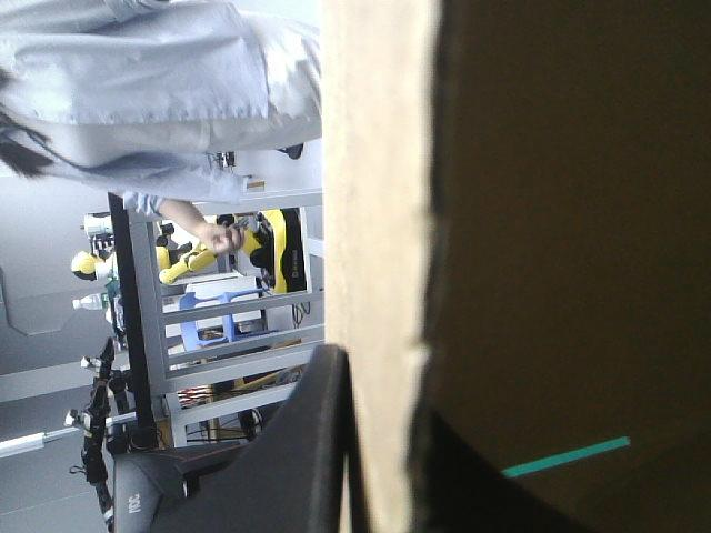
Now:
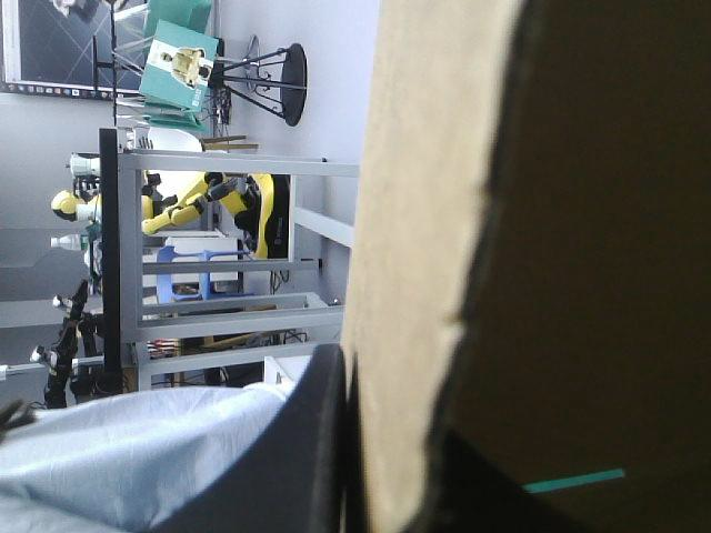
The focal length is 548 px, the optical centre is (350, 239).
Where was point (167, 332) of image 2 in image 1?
[196, 379]
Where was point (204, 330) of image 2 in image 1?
[234, 372]
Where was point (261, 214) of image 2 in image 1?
[275, 250]
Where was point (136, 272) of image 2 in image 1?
[158, 323]
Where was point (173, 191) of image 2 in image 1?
[188, 238]
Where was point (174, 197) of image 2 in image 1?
[189, 243]
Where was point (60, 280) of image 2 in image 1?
[86, 340]
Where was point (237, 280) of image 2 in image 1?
[260, 318]
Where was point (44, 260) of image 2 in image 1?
[70, 322]
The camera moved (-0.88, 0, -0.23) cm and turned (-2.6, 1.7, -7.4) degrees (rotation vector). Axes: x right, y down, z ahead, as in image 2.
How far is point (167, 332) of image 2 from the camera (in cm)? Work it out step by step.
Match in image 1: (196, 379)
Lens distortion: small
With the camera's turn undone = (196, 379) rotated by (2.6, -1.7, 7.4) degrees = (165, 332)
Parallax in x = 165 - 167 = -2 px, too small to triangulate
Estimated depth ~ 195.7 cm
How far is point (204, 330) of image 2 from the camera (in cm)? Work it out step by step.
Match in image 1: (234, 372)
Lens distortion: small
With the camera's turn undone = (234, 372) rotated by (2.6, -1.7, 7.4) degrees = (204, 330)
Parallax in x = 204 - 204 = 0 px, too small to triangulate
Estimated depth ~ 207.7 cm
